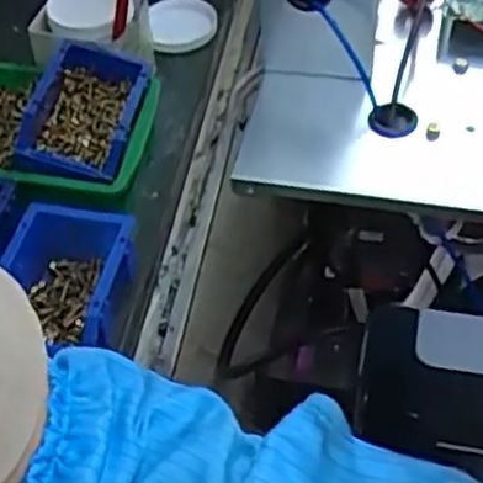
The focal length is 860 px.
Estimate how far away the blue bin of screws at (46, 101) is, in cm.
90.8
